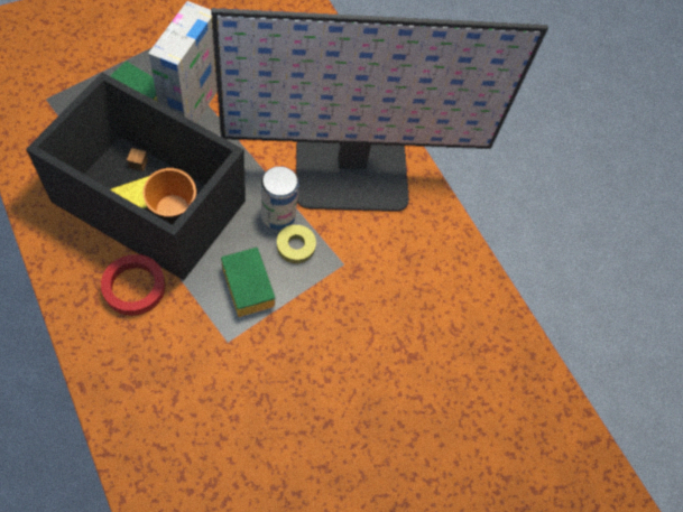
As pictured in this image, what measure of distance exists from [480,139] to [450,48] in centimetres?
25.4

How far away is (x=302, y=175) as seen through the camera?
1436mm

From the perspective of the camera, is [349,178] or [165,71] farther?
[349,178]

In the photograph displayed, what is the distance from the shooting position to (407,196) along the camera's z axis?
1438mm

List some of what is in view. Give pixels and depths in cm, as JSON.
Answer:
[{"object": "cup", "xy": [168, 194], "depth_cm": 134.5}, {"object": "monitor", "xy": [365, 93], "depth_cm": 123.8}, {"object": "cube", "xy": [137, 159], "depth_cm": 139.0}]

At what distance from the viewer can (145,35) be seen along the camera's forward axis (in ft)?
5.157

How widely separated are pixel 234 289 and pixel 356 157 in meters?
0.356

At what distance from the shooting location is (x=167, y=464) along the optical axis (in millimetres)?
1172

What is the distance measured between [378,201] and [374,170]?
7.0 cm

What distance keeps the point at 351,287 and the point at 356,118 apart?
30.3 cm

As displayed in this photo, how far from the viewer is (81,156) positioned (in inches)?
53.33

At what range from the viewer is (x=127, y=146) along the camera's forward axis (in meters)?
1.435

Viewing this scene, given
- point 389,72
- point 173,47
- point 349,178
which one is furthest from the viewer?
point 349,178

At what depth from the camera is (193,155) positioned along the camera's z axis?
1341 millimetres

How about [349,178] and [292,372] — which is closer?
[292,372]

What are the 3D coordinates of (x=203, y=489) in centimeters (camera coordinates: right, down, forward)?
(-21.7, 36.8, 116.0)

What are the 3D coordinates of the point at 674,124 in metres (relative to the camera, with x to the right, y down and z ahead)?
(1.166, -0.460, 2.617)

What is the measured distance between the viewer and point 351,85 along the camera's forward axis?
1219 millimetres
